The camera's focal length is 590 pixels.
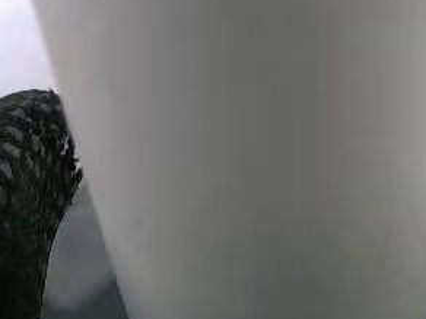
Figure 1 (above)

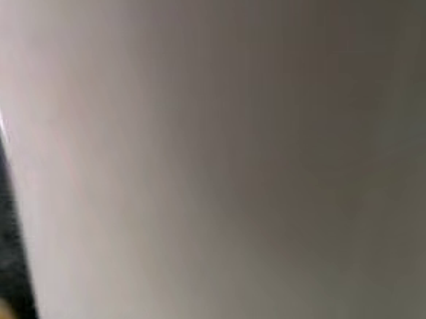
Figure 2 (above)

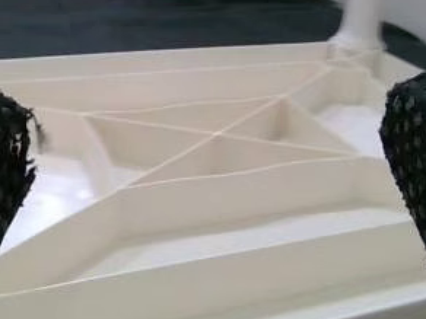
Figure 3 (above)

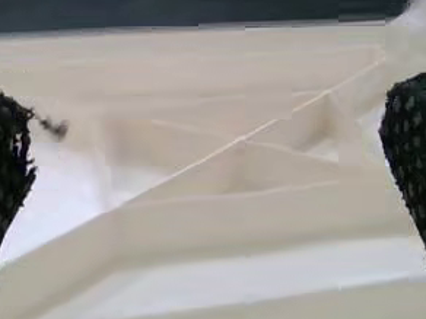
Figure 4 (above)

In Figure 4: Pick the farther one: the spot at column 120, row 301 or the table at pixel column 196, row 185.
the table at pixel column 196, row 185
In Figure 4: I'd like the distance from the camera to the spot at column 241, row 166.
around 33.6cm
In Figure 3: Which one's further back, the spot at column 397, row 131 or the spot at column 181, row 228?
the spot at column 181, row 228
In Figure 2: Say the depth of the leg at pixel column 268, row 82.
around 4.9cm
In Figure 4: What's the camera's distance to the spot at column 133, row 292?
around 26.5cm
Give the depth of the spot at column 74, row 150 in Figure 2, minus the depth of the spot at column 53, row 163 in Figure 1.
-2.2cm
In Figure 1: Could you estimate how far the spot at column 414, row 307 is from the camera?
around 6.5cm
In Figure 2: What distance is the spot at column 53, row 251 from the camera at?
around 6.6cm
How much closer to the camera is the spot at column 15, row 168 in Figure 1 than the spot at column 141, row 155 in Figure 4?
28.8cm
